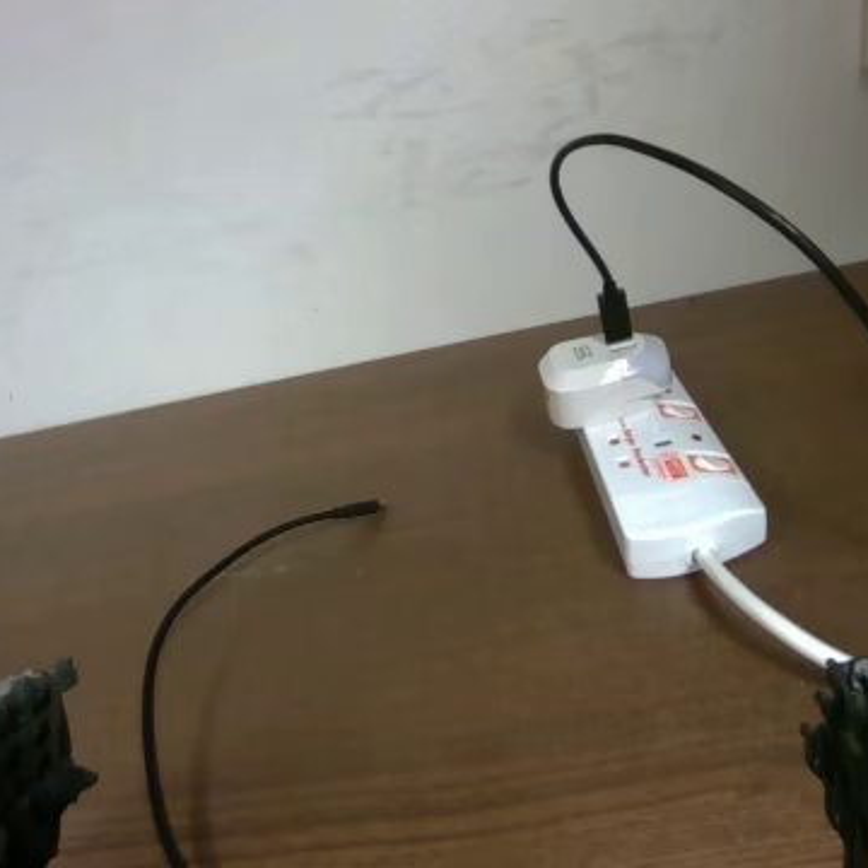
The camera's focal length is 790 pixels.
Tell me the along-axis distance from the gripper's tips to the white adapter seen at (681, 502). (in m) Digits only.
0.232
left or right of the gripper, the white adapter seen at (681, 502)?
right
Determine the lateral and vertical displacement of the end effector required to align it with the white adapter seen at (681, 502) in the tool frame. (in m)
right by 0.102 / down by 0.101
